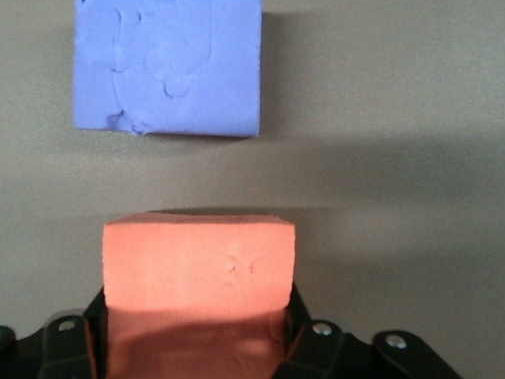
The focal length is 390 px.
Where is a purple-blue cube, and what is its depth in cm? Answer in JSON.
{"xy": [169, 19], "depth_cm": 12.4}
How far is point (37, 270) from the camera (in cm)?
19.4
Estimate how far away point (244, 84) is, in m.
0.124
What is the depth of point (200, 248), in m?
0.127
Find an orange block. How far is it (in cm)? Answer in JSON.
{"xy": [198, 284], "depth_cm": 12.8}
